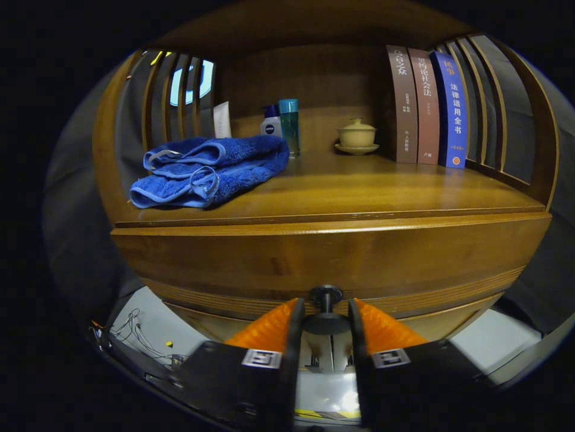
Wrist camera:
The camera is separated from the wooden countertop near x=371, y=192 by 15.2 cm.
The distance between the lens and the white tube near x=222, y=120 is 36.3 cm.
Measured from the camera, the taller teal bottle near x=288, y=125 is 34.8 cm away.
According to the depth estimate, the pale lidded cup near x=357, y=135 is 31.0 cm from the camera.
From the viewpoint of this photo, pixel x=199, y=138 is 28.5 cm away.
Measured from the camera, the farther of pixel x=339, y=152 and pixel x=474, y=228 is pixel x=339, y=152.
